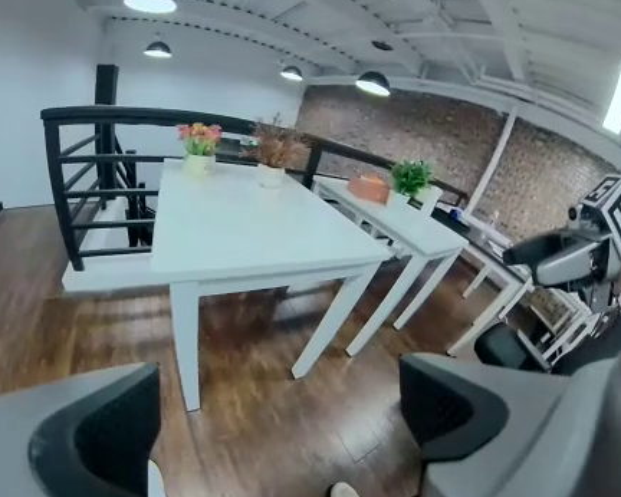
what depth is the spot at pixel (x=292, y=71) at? 4.53 m.
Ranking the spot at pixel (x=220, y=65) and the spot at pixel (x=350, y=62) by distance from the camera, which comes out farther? The more distant is the spot at pixel (x=350, y=62).
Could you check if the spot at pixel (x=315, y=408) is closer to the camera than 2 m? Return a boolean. True
